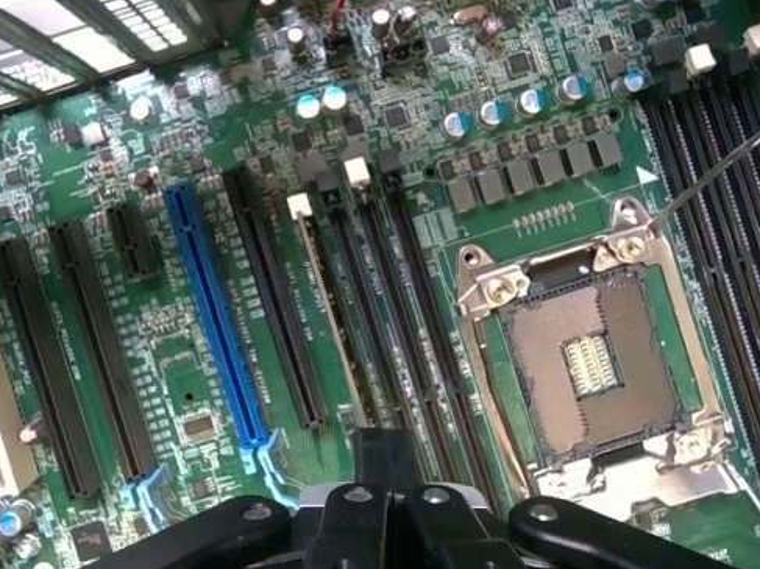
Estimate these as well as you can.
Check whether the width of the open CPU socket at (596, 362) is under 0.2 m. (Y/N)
Y

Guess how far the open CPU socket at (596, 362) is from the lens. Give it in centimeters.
approximately 21.0 cm

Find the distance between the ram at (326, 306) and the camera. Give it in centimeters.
approximately 20.7 cm

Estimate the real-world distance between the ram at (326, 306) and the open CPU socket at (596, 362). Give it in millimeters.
approximately 95 mm

